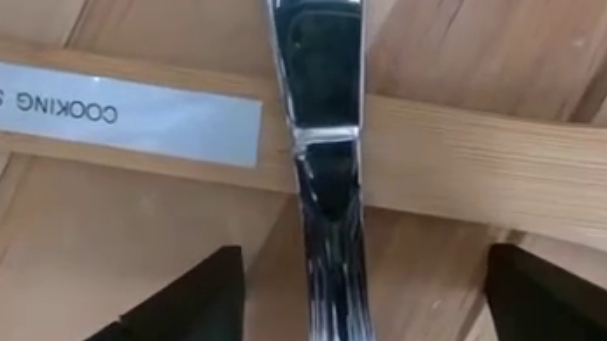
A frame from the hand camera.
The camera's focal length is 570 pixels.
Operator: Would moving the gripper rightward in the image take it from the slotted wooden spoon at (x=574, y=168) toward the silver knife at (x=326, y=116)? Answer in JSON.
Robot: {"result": "no"}
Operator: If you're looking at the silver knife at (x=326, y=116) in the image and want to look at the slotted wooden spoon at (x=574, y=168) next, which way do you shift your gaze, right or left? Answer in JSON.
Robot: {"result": "right"}
